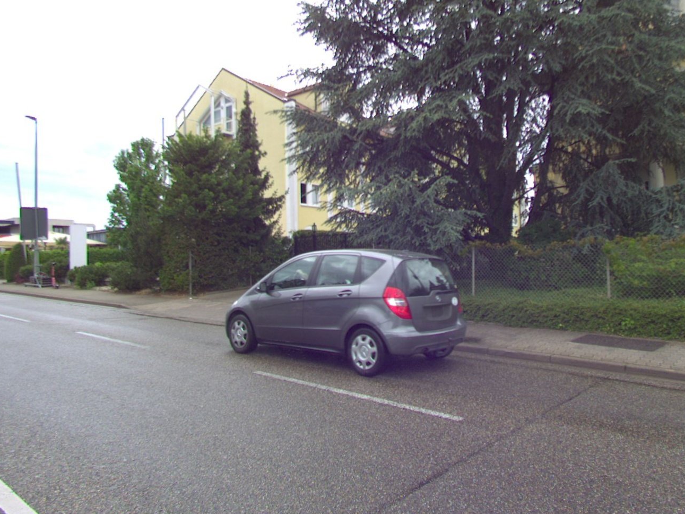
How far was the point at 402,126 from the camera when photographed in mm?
11709

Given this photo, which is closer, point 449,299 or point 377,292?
point 449,299

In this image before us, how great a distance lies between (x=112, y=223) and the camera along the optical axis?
152ft

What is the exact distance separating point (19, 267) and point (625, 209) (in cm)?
3265

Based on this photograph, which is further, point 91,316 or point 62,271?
point 62,271

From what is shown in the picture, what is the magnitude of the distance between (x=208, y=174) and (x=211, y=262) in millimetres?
3115

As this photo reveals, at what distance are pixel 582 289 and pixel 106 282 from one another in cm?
2248

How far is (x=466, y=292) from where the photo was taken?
6.03 m

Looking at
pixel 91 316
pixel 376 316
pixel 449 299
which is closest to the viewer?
pixel 449 299

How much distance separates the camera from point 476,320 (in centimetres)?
599

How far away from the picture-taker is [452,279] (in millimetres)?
5974

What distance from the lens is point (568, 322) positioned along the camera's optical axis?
9434mm

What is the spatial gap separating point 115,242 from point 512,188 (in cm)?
3964

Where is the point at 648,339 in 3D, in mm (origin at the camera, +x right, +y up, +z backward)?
(4980, -1305, -8420)

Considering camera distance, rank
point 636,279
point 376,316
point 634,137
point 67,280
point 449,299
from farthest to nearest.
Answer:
point 67,280 → point 634,137 → point 636,279 → point 376,316 → point 449,299

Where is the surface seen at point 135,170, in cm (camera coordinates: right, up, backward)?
(-1758, 719, -4571)

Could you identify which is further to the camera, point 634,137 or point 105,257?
point 105,257

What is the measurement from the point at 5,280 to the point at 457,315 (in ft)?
112

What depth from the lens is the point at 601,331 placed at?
9000mm

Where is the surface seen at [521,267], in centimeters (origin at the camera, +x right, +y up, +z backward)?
(448, -24, -1302)

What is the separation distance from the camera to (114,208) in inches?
1829

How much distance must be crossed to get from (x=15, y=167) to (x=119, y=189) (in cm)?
1384

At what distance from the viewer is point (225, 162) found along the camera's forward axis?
20136 millimetres
